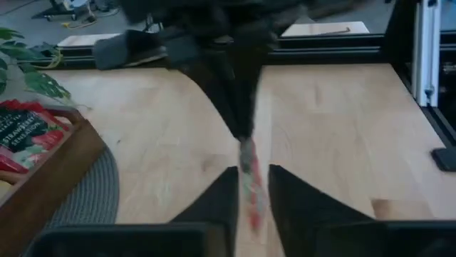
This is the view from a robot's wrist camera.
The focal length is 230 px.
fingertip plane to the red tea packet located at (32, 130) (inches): 5.2
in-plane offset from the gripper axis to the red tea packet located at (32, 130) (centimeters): left 22.2 / down 2.8
